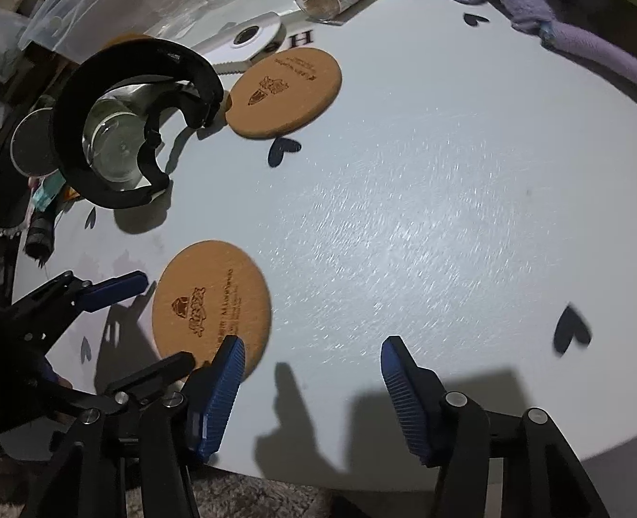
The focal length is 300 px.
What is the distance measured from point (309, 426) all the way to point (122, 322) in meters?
0.182

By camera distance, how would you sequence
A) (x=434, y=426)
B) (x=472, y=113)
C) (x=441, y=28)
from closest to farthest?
(x=434, y=426)
(x=472, y=113)
(x=441, y=28)

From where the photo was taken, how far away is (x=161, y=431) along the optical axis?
58 mm

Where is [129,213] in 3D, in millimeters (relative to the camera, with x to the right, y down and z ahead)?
(-181, -45, 239)

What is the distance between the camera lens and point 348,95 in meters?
0.186

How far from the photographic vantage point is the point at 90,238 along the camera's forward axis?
26.0 centimetres

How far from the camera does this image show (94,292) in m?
0.163

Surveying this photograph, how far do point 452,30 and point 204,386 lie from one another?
11.37 inches

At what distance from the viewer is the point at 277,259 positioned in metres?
0.173

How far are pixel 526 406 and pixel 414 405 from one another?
90 mm

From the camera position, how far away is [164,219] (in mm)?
217

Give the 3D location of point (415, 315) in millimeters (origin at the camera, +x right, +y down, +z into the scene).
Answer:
(49, 28, 141)

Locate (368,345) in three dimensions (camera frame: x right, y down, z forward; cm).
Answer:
(2.5, 4.4, 14.5)

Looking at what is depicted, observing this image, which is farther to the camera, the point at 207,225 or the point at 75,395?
the point at 207,225

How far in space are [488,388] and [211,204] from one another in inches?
8.24

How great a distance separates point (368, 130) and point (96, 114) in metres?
0.267

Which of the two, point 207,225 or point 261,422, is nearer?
point 261,422

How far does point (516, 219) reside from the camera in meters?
0.133

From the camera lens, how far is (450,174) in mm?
150

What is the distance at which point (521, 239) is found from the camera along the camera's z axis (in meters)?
0.130

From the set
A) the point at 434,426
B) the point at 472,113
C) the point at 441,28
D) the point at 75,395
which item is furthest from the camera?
the point at 441,28

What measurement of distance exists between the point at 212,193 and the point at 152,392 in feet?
0.464

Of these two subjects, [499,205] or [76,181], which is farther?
[76,181]
